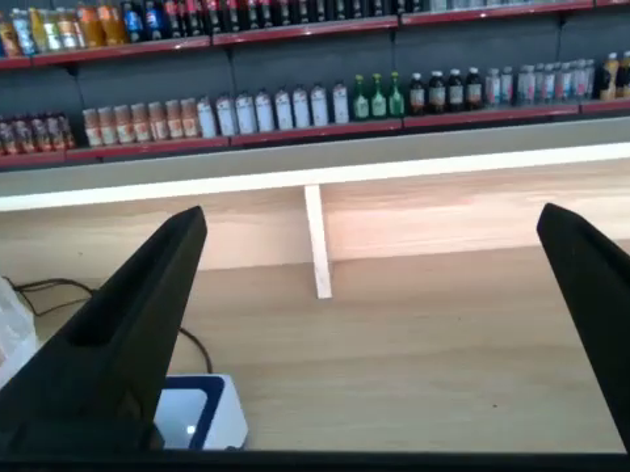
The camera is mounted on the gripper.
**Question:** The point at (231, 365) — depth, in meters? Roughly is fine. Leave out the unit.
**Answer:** 0.47

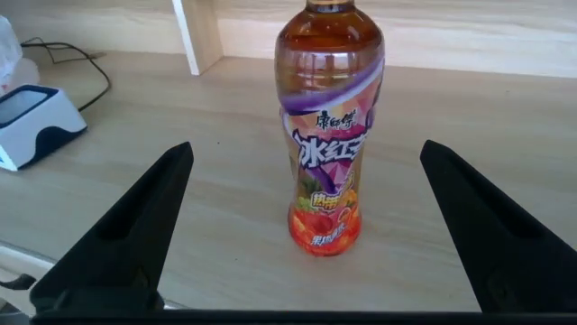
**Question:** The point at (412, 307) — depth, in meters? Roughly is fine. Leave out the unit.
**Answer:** 0.23

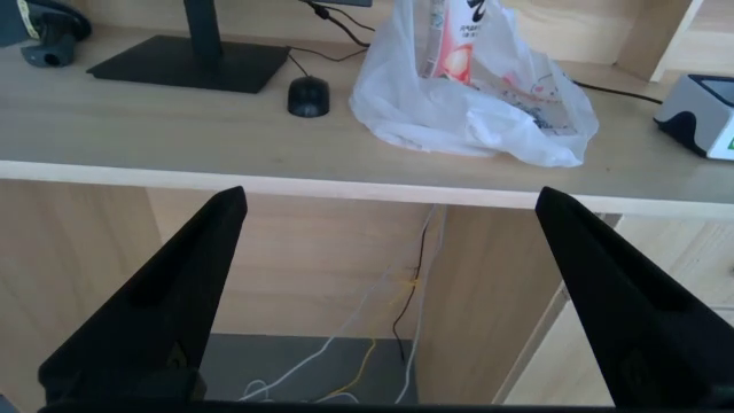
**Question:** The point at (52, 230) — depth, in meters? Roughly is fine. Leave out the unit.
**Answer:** 0.64

